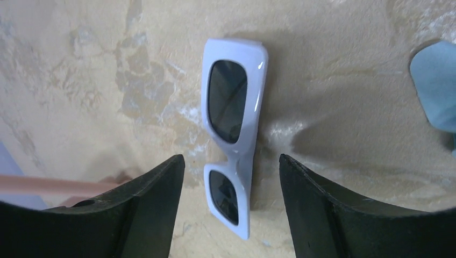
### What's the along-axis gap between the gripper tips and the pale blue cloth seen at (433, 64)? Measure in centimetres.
~0.8 cm.

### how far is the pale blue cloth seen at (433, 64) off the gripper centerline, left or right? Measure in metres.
0.090 m right.

